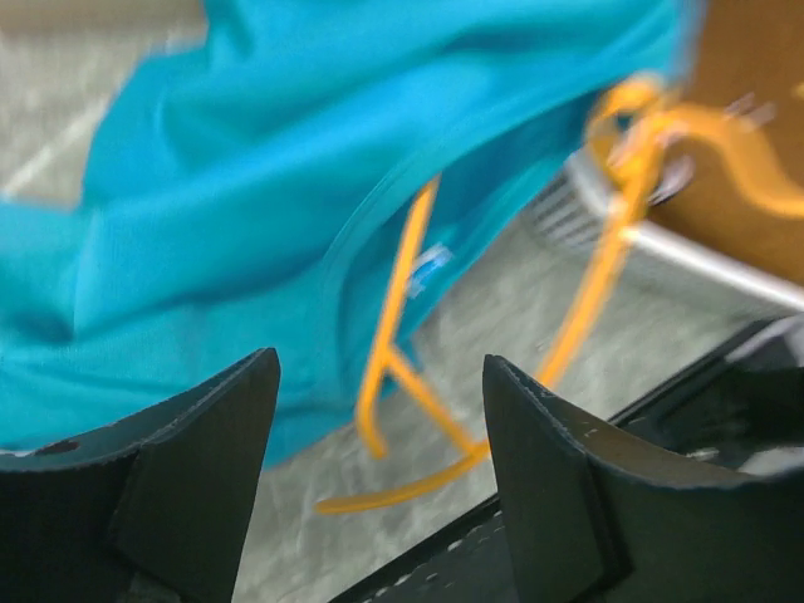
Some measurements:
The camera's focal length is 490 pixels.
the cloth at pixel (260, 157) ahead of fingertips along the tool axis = 10 cm
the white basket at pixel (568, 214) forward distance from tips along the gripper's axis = 18 cm
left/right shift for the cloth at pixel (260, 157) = left by 5 cm
